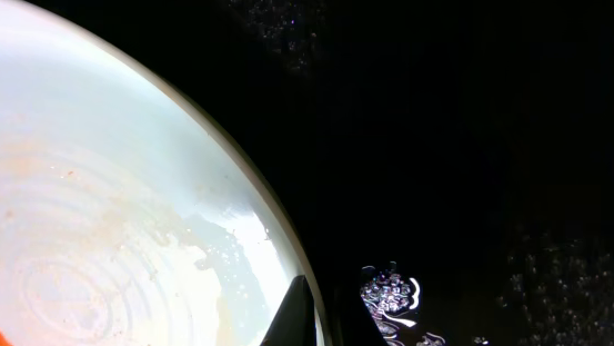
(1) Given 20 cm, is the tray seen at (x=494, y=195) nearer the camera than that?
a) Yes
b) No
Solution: a
